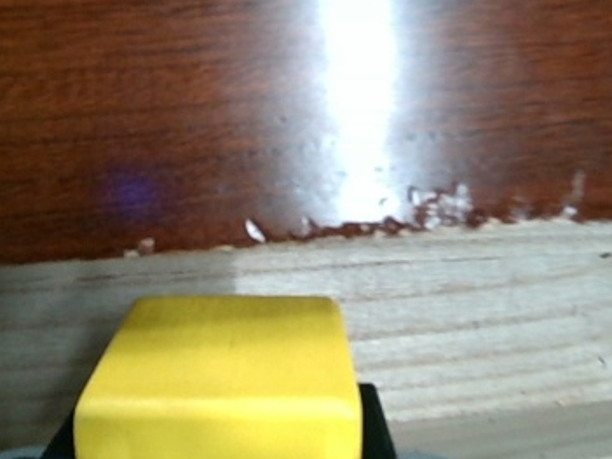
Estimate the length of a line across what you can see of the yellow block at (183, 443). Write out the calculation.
Physical size ~ 5.0 cm
Edge pixels: (75, 443), (360, 443)
Size in the image = 360 - 75 = 285 px
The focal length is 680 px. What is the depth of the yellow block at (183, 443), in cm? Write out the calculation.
Depth = focal length * physical size / size in the image = 680 * 5.0 / 285 = 11.9 cm
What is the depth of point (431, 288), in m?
0.235
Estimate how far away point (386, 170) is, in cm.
13.5
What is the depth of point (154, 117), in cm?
12.8
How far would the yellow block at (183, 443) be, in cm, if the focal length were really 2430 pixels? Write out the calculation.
Depth = focal length * physical size / size in the image = 2430 * 5.0 / 285 = 42.6 cm
